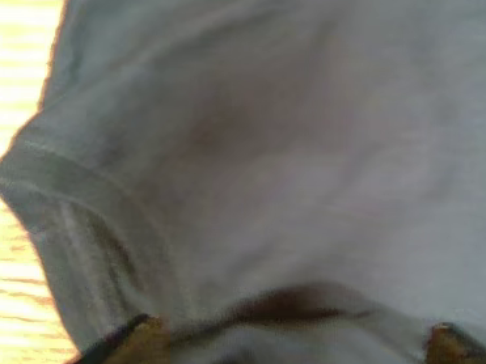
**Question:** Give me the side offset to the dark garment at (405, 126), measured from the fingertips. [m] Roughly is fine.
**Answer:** right: 0.04 metres

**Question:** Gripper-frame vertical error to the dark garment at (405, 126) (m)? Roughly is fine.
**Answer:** up: 0.02 metres

